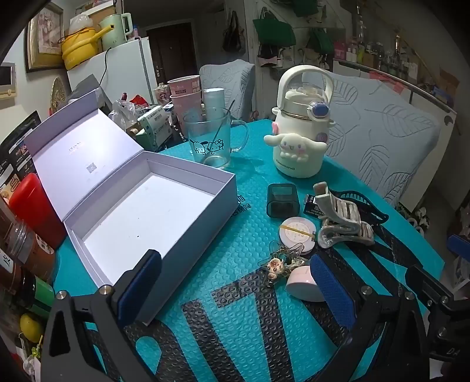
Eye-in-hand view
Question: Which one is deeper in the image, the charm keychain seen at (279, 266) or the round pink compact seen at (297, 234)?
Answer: Probably the round pink compact.

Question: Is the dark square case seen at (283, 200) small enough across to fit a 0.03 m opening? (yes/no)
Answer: No.

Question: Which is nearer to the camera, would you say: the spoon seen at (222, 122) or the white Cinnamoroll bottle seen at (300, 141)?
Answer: It's the white Cinnamoroll bottle.

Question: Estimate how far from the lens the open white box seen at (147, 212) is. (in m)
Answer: Approximately 0.283 m.

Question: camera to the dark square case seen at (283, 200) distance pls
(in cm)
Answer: Looks like 23.2 cm.

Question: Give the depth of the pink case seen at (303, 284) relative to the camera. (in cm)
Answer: Approximately 14.7 cm.

